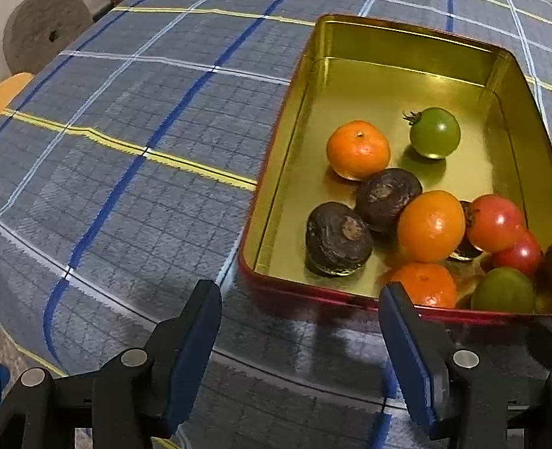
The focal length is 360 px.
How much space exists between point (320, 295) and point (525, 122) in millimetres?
208

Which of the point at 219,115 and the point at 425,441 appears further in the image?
the point at 219,115

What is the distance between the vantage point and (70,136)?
10.87 inches

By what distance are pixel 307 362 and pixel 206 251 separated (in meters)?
0.089

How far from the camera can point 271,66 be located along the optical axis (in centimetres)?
30.4

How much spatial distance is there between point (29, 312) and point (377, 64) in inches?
13.58

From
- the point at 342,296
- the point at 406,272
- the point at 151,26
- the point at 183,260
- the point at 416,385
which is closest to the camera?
the point at 416,385

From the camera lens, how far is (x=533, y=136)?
0.202 metres

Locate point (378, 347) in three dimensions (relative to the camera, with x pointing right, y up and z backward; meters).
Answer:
(0.054, -0.066, -0.179)

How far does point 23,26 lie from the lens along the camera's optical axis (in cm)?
101.7

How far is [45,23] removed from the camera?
1100mm

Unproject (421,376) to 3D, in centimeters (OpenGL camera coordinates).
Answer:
(3.3, -3.6, -7.2)

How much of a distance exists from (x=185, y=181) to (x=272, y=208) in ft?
0.220

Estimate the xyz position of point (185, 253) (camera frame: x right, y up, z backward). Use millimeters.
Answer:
(-55, -18, -215)

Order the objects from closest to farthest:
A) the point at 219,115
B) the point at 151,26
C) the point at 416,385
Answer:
the point at 416,385, the point at 219,115, the point at 151,26

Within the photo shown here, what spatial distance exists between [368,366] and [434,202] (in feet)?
0.301

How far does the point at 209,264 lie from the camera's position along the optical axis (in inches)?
8.28

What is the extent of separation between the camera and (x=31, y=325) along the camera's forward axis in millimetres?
193

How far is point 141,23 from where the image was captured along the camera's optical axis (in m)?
0.373

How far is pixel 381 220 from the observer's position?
0.652ft

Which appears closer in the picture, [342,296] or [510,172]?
[342,296]

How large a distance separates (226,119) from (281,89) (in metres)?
0.055

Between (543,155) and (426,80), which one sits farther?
(426,80)
